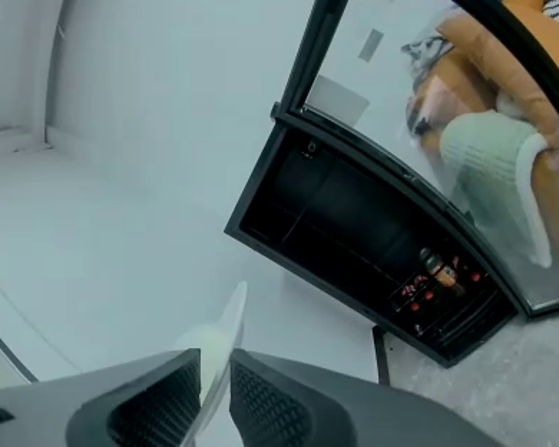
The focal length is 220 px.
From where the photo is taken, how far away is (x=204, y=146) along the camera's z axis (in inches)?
37.05

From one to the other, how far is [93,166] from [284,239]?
4.215 feet

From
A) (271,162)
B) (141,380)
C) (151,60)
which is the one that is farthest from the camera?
(151,60)

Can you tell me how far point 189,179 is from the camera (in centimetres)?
100.3

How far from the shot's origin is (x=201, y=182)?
1.00 m

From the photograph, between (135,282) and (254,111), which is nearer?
(135,282)

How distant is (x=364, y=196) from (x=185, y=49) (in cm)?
97.7

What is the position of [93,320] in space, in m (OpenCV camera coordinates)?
(-0.526, 0.282, 0.434)

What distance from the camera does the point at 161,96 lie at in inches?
34.23

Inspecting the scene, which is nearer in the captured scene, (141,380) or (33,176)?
(141,380)

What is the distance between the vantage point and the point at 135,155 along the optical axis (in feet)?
3.23

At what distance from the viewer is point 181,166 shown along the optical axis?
3.228 feet

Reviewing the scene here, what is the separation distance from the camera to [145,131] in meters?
0.94

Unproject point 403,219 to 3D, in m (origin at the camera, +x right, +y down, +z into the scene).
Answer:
(0.465, -0.019, 0.810)

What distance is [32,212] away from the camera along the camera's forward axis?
0.55m

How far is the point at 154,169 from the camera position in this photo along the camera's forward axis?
1003 millimetres

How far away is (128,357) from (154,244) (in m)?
0.52

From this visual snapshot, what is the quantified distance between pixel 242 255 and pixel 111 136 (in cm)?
102.8

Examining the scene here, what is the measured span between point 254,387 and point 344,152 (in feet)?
1.42

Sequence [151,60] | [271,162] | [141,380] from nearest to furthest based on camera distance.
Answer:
[141,380] → [271,162] → [151,60]

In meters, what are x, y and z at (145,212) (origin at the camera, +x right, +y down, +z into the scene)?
(-0.678, -0.069, 0.966)

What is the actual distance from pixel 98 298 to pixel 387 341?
1346 mm

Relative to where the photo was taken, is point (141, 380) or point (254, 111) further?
point (254, 111)
